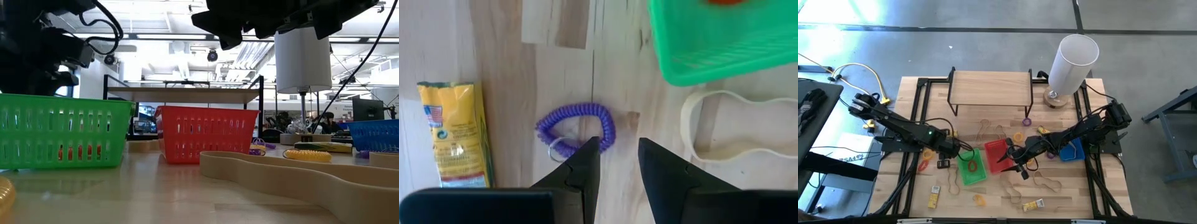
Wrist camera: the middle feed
closest between the yellow packet at pixel <455, 137> and point <491, 119>: The yellow packet at pixel <455, 137>.
closest between point <634, 207> and point <646, 163>: Point <646, 163>.
point <574, 119> depth from viewpoint: 148 millimetres.
depth at point <520, 138>: 151 millimetres.
